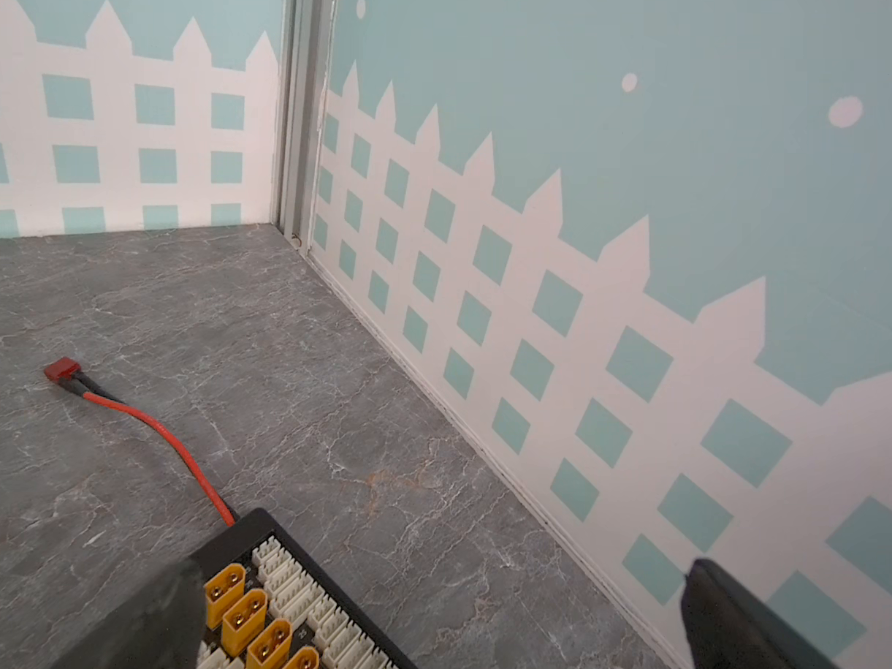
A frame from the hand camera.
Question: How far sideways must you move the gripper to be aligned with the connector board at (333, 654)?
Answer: 0.047 m to the left

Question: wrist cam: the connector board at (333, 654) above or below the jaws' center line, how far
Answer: 0.097 m down

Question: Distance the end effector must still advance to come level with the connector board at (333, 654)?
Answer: roughly 0.049 m

